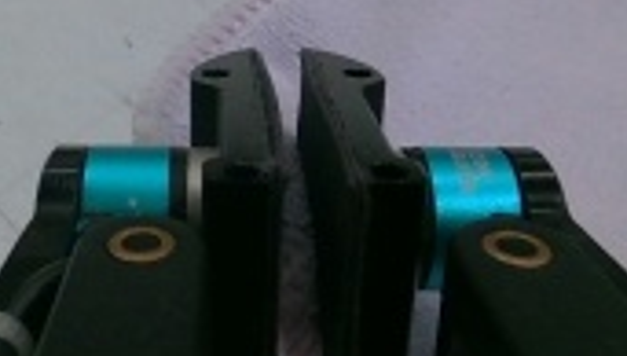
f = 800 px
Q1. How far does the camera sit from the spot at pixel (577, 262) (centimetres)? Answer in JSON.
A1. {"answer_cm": 7.5}

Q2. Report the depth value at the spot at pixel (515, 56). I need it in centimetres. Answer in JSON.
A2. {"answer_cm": 20.6}

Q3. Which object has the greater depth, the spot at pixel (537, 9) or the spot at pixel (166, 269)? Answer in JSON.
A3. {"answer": "spot at pixel (537, 9)"}

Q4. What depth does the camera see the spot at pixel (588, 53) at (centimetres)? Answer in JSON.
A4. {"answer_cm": 21.0}

